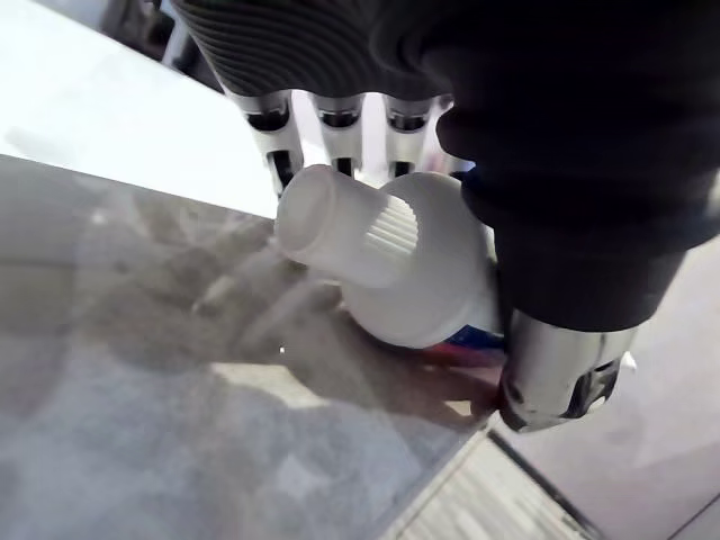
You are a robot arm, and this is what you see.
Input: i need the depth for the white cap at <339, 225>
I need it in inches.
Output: 2.8
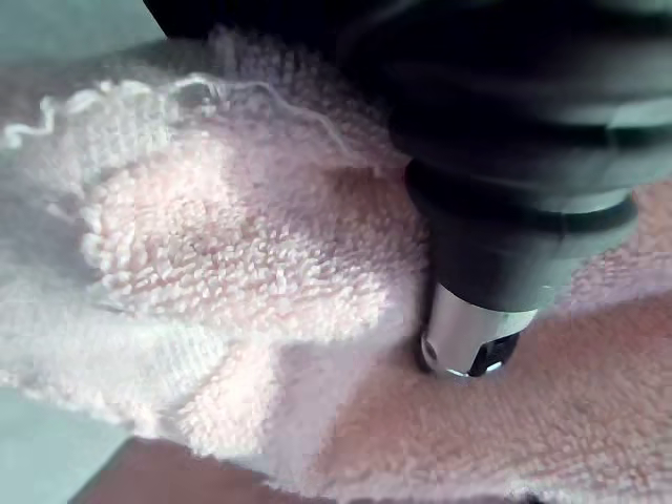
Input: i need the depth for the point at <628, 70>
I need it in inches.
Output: 2.3
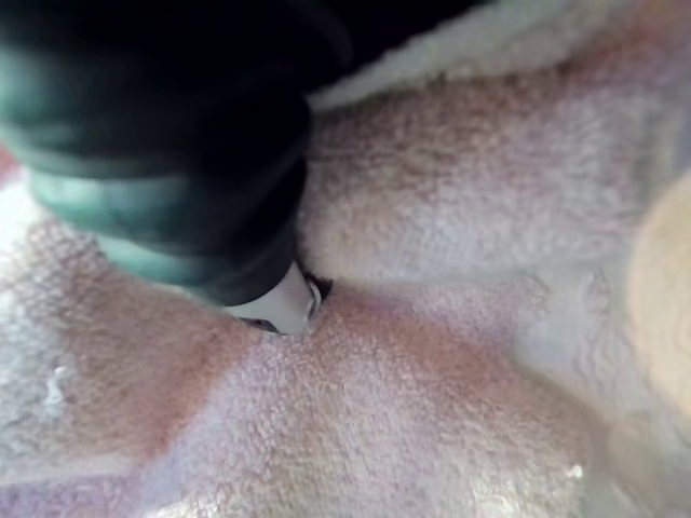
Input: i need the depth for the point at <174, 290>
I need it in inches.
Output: 3.1
